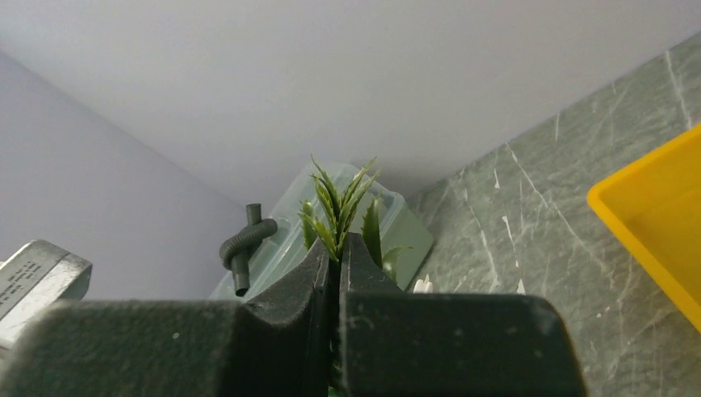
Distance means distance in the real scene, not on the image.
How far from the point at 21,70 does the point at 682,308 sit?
3.253ft

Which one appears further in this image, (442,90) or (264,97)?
(264,97)

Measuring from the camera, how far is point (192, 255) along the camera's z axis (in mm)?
710

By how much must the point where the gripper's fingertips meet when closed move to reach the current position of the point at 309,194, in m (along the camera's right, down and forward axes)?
(-0.070, -0.022, 0.429)

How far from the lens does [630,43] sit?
501 mm

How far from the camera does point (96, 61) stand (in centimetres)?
63.6

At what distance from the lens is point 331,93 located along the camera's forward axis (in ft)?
2.03

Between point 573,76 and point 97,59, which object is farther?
point 97,59

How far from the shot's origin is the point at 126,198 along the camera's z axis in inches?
26.50

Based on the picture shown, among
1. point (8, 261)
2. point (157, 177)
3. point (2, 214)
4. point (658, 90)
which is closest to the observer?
point (8, 261)

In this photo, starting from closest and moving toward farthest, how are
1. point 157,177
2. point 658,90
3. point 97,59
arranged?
point 658,90 → point 97,59 → point 157,177

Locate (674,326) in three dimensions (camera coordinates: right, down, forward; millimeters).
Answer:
(283, 115, 316)

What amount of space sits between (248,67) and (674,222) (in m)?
0.61

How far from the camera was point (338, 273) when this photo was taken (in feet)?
0.34

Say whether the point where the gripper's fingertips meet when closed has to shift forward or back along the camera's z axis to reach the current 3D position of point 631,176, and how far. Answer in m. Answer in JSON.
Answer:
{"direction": "forward", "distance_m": 0.215}

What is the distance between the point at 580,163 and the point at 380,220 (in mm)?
291

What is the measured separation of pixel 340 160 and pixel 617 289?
0.49m

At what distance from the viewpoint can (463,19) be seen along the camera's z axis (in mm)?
511

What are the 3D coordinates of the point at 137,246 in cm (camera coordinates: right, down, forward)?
(-39.9, 8.9, 64.7)

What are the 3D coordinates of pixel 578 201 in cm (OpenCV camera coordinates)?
(28.5, 0.6, 45.8)

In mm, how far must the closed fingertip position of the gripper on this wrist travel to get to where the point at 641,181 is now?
372

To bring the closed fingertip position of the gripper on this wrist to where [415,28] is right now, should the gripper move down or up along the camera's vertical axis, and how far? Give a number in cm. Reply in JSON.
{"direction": "up", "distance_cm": 26.7}

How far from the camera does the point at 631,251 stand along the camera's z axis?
1.045ft

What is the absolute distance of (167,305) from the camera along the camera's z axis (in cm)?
3.3

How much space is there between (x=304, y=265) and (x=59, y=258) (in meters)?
0.12

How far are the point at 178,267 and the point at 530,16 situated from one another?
28.42 inches

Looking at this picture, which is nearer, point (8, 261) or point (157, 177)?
point (8, 261)
